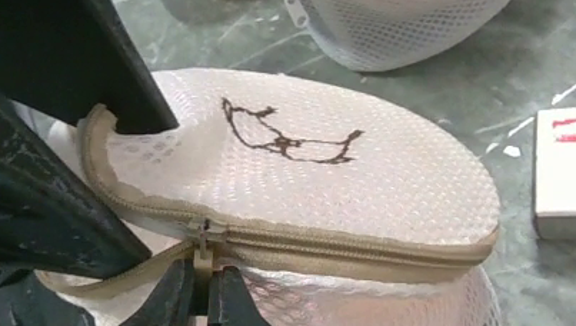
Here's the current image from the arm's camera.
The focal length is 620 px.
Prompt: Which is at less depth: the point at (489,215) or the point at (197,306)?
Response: The point at (197,306) is nearer the lens.

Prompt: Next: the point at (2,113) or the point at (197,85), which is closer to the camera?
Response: The point at (2,113) is closer.

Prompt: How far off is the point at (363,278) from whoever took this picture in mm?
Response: Depth: 154 mm.

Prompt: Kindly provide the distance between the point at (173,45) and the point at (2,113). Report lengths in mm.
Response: About 398 mm apart.

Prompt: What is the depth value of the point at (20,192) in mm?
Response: Roughly 118 mm from the viewpoint.

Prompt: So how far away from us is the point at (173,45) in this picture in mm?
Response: Close to 498 mm.

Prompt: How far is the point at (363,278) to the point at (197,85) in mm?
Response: Roughly 84 mm in a straight line.

